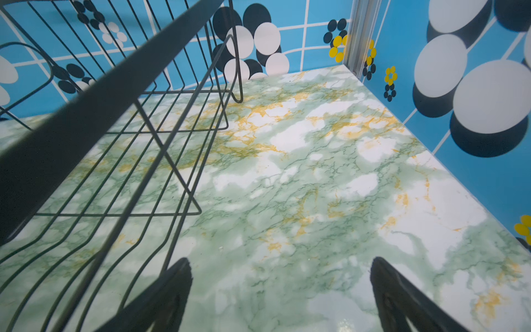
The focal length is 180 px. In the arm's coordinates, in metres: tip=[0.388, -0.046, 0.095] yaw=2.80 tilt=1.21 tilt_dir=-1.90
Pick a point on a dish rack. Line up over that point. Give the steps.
Dish rack: at (113, 111)
Going straight down, the gripper lands at: (280, 298)
Error right in the image ~ -0.063 m
Error up in the image ~ 0.034 m
Image right, in the arm's axes = (cos(yaw), sin(yaw)) = (cos(2.80), sin(2.80)) = (-0.942, 0.335)
Image up, in the arm's axes = (-sin(yaw), cos(yaw)) = (-0.335, -0.942)
Move = error right * image right + error up * image up = -0.063 * (-0.942, 0.335) + 0.034 * (-0.335, -0.942) = (0.048, -0.053) m
Goal = tip + move = (0.388, -0.046) + (0.048, -0.053) = (0.436, -0.099) m
Distance to move = sqrt(0.048**2 + (-0.053)**2) = 0.072 m
Lined up to begin with (within 0.02 m)? 0.072 >= 0.02, so no
